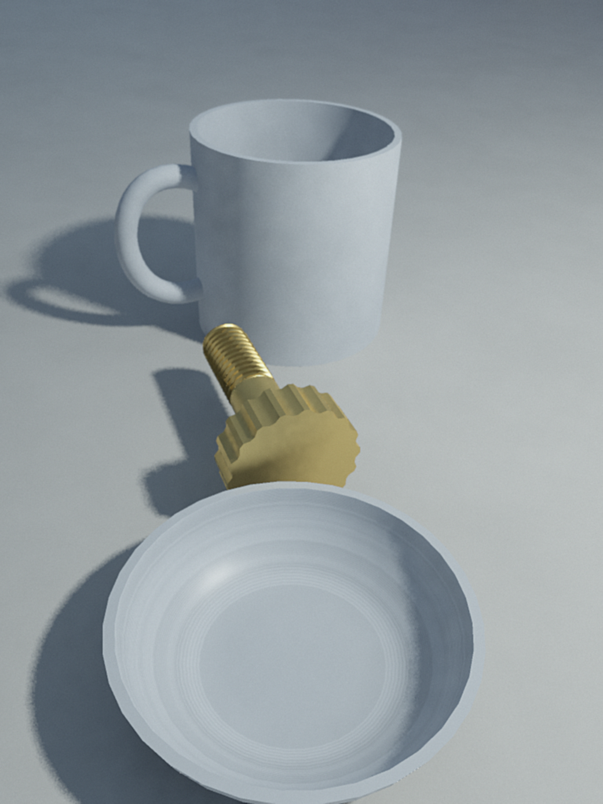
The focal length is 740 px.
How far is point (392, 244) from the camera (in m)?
0.449
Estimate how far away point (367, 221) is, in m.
0.310
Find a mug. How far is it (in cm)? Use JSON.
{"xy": [280, 225], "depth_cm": 29.9}
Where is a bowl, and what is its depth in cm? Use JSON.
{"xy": [294, 644], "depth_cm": 21.6}
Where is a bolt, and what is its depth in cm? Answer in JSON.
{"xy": [275, 422], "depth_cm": 23.4}
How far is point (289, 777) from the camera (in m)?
0.180
